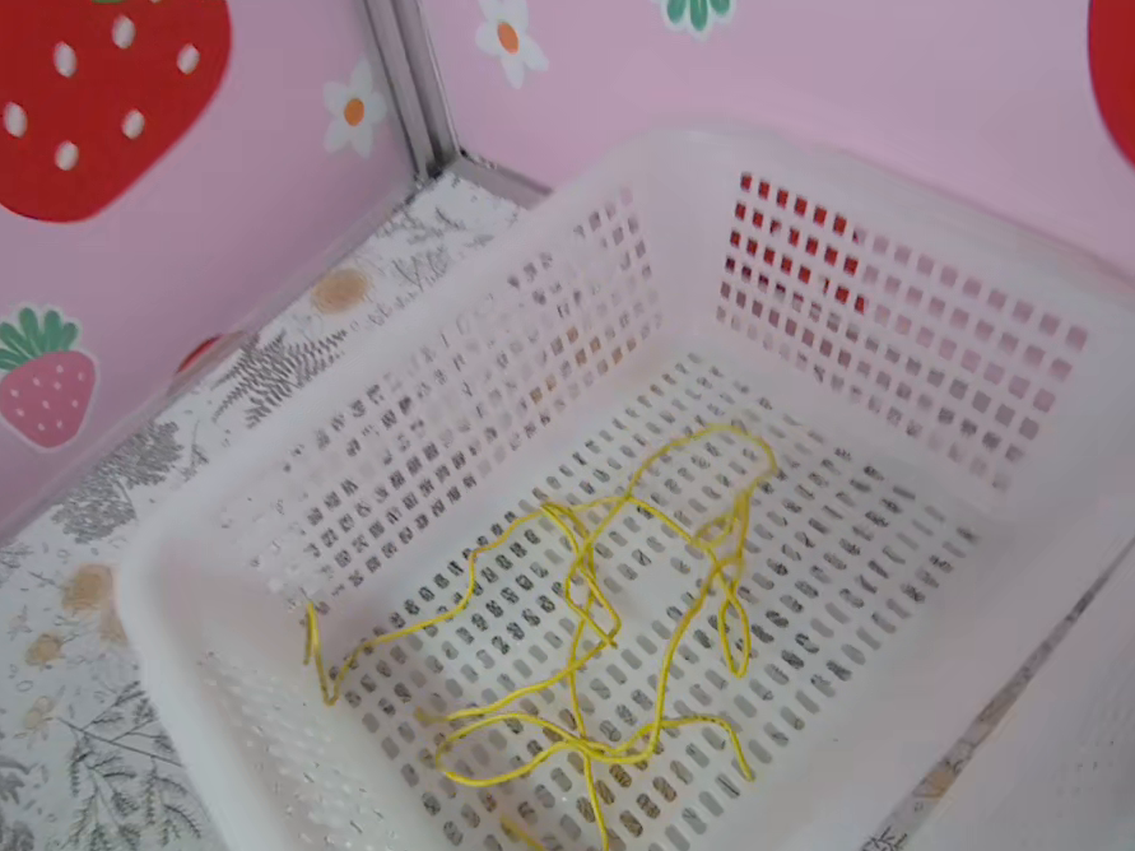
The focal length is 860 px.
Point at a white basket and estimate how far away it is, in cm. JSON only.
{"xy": [984, 408], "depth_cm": 36.4}
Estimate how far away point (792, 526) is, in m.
0.395
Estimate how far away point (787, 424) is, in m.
0.426
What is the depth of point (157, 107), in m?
0.526
